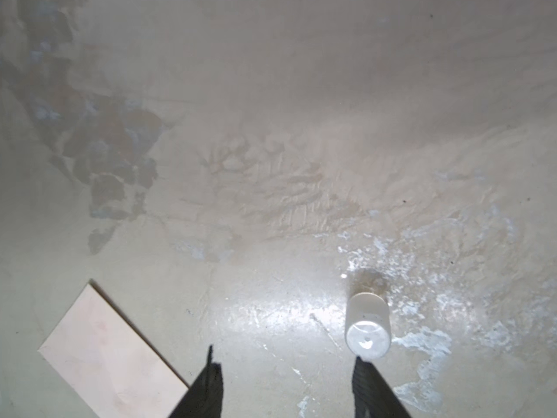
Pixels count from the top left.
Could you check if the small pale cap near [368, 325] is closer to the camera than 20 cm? Yes
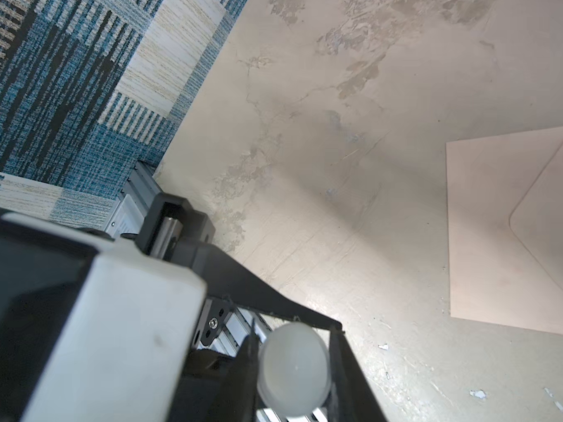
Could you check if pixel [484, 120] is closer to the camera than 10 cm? No
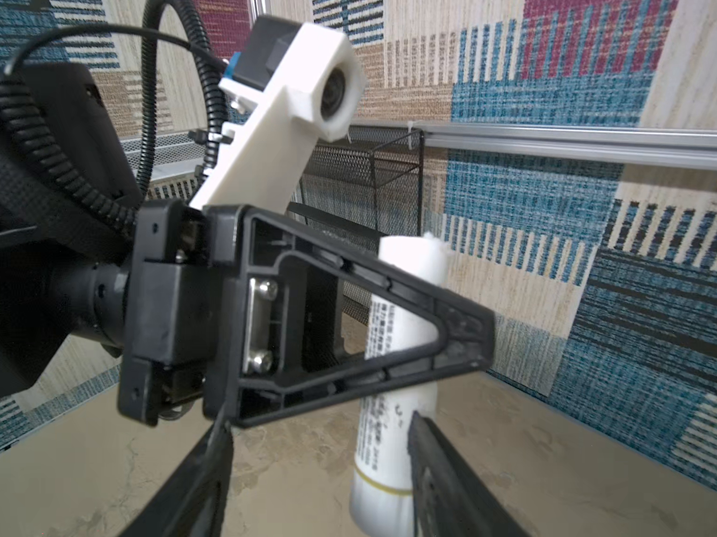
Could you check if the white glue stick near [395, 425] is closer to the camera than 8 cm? No
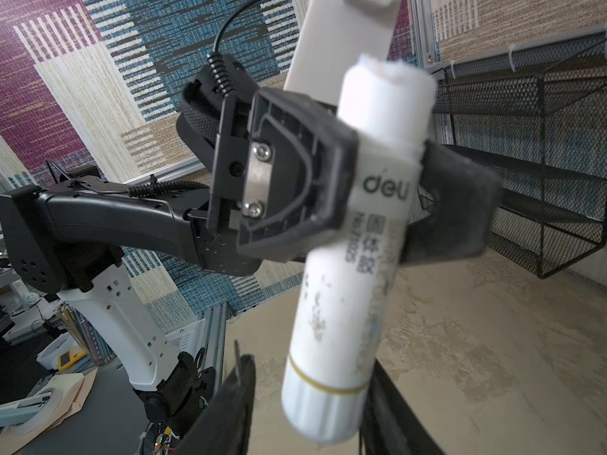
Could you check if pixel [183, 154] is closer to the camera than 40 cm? No
